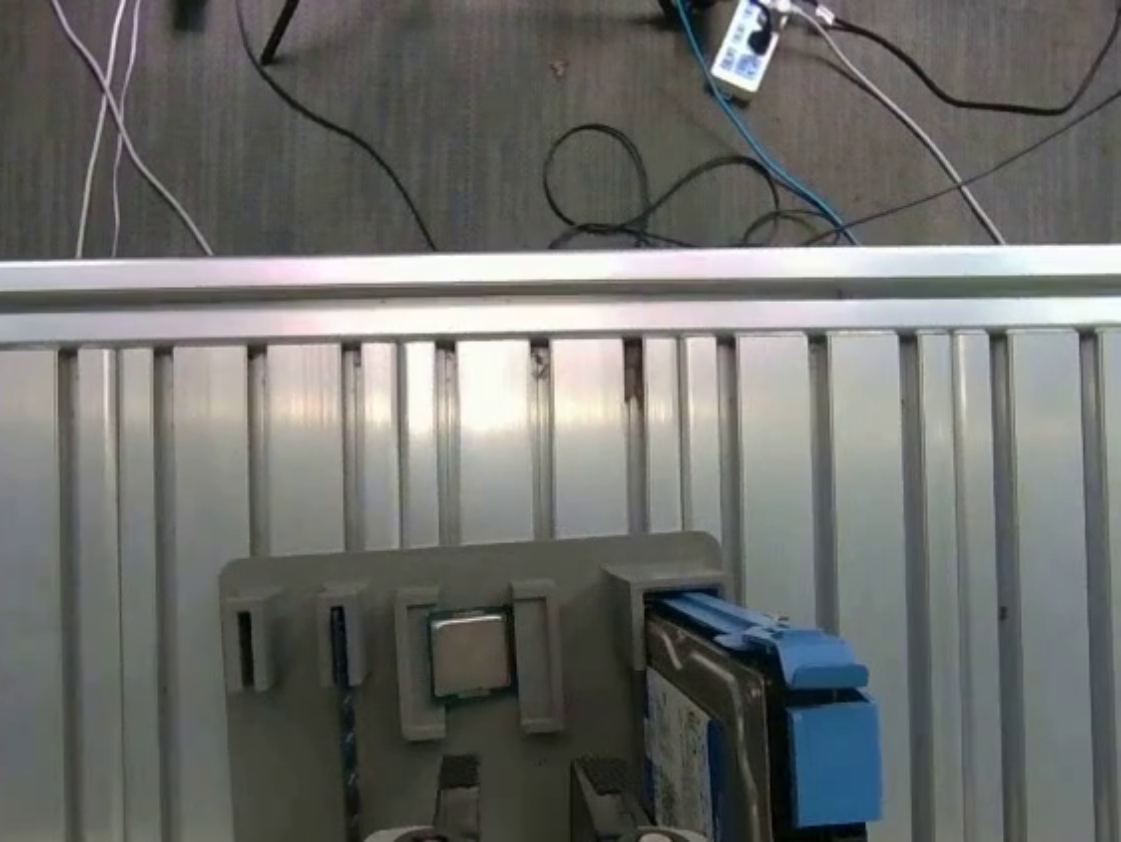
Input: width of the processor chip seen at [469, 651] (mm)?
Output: 31mm
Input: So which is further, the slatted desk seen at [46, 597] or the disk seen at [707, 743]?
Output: the slatted desk
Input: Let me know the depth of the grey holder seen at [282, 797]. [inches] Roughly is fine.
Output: 13in
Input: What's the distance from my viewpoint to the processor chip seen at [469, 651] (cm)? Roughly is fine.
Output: 31cm
